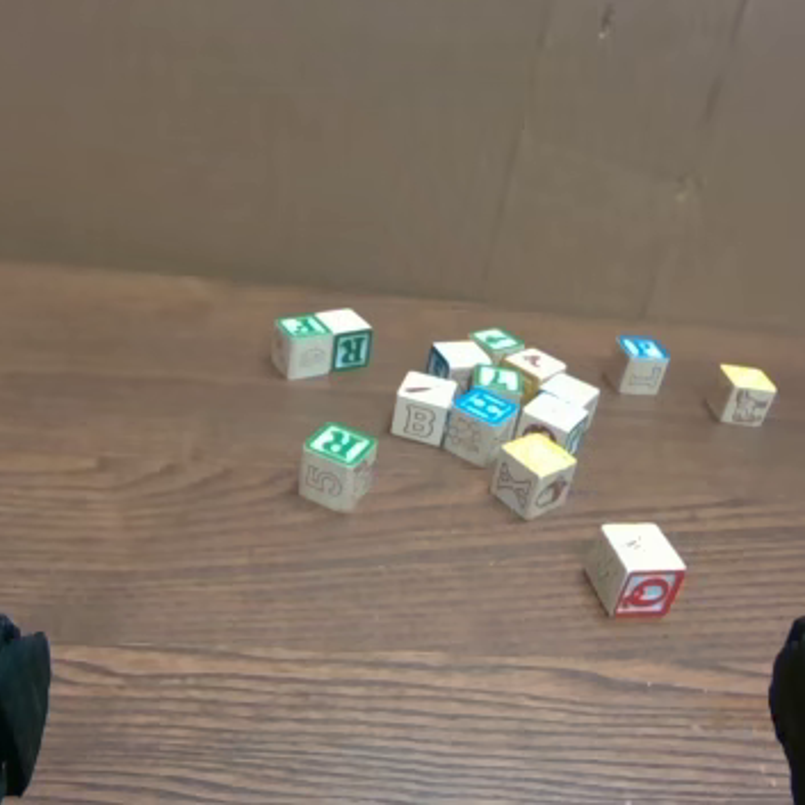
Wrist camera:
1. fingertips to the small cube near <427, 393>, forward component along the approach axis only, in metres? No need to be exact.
0.32 metres along the approach axis.
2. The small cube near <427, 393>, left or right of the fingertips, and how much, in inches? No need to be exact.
1 inch to the right, approximately.
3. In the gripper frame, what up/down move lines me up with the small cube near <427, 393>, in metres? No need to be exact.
Move the gripper 0.12 metres down.
